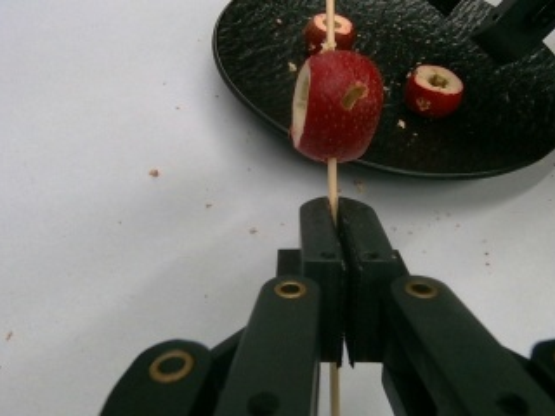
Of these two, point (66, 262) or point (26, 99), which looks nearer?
point (66, 262)

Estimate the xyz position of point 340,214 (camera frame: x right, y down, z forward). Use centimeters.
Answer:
(1.6, 0.2, 9.5)

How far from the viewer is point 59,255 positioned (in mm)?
152

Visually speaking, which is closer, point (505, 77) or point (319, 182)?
point (319, 182)

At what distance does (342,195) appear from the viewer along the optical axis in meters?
0.18

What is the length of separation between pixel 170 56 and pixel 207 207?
0.12m

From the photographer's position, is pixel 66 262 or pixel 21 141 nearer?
pixel 66 262

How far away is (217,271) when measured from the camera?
0.497 feet

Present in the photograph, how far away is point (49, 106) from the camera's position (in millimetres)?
204

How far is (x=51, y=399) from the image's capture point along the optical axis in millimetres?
122

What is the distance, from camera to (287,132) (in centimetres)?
16.9

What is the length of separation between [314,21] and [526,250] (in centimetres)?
16.4

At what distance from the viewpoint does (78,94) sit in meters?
0.21

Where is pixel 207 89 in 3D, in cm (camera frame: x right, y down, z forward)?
(-4.0, -6.9, 22.0)

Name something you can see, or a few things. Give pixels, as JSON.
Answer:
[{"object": "thin wooden skewer", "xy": [330, 177]}]

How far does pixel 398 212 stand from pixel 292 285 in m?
0.12

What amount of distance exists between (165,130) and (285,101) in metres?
0.06

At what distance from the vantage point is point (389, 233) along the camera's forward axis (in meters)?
0.17
